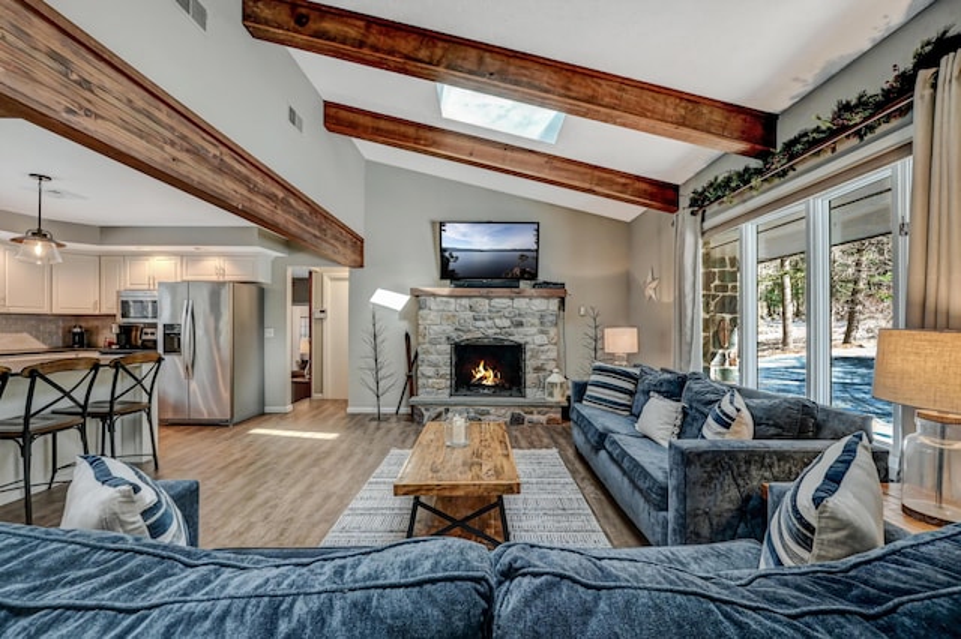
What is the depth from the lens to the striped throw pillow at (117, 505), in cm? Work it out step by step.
Edge pixels: (62, 514), (189, 532)
Actual span across the view ≈ 30.0 cm
Span in pixels = √((189 - 62)² + (532 - 514)²) = 128 px
Focal length ≈ 430 px
Distance = focal length × actual span / span in pixels = 430 × 30.0 / 128 = 100.8 cm
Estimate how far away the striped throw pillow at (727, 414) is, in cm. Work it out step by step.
Edge pixels: (701, 430), (754, 430)
Actual span across the view ≈ 28.9 cm
Span in pixels = 754 - 701 = 53 px
Distance = focal length × actual span / span in pixels = 430 × 28.9 / 53 = 234.5 cm
